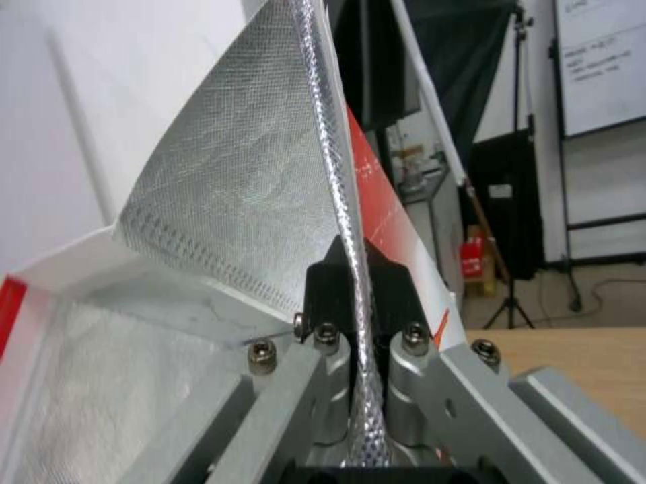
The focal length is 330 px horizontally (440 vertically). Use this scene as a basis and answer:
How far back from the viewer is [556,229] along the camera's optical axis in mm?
2284

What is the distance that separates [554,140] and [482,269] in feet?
2.60

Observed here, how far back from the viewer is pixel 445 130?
109.3 cm

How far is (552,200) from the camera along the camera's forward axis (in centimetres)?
224.8

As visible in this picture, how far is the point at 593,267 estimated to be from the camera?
7.590 feet

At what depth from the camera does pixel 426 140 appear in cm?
243.5

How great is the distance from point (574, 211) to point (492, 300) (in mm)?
753

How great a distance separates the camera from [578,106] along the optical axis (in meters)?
1.89

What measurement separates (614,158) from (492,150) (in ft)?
2.36

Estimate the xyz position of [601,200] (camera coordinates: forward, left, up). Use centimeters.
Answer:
(219.2, -187.1, 21.8)

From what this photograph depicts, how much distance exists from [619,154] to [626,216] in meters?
0.31

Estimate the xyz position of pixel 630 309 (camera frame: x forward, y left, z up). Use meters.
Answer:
(1.881, -1.771, -0.290)

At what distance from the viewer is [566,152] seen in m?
2.20

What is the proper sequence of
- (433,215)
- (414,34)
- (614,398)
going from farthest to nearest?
(433,215)
(414,34)
(614,398)

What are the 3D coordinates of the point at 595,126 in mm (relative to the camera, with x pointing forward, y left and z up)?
(1883, -1573, 512)

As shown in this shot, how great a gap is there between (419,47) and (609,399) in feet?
2.88

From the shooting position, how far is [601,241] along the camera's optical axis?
2203 millimetres

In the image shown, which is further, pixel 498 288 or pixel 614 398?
pixel 498 288

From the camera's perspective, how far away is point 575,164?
2.21 meters

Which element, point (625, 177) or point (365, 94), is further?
point (625, 177)

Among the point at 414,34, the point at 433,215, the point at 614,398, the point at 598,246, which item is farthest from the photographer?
the point at 598,246

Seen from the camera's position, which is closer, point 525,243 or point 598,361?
point 598,361

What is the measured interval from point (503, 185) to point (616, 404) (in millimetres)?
2131
